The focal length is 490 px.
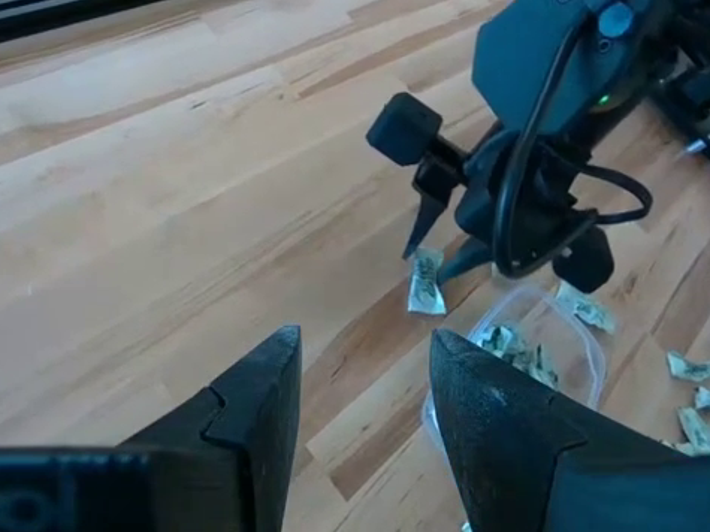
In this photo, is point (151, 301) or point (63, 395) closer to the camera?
point (63, 395)

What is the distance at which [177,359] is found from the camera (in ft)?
0.99

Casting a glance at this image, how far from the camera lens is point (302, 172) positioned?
1.296ft

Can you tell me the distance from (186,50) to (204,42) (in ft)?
0.06

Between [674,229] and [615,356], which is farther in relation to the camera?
[674,229]

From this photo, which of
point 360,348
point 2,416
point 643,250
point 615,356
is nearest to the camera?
point 2,416

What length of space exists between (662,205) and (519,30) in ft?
1.42

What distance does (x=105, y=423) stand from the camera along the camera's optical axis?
0.27 metres

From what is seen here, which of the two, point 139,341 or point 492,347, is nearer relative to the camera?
point 139,341

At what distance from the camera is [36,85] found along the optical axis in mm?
338

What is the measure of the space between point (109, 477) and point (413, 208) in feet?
1.31

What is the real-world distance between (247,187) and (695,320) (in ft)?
1.51

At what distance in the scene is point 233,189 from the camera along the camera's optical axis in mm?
365

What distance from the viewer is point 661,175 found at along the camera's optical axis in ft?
1.92

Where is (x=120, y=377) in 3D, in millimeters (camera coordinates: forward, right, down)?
(285, -143, 68)

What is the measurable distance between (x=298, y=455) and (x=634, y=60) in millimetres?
276

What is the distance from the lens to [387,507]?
31.3 cm

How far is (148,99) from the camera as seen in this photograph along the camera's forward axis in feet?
1.21

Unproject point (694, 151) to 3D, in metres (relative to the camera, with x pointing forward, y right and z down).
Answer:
(0.635, 0.429, -0.145)

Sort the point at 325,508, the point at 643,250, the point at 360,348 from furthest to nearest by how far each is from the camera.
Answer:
the point at 643,250 > the point at 360,348 > the point at 325,508

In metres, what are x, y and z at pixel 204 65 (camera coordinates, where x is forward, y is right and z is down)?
(0.402, -0.128, -0.170)

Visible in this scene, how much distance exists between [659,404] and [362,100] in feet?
1.25

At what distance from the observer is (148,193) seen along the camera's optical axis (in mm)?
338
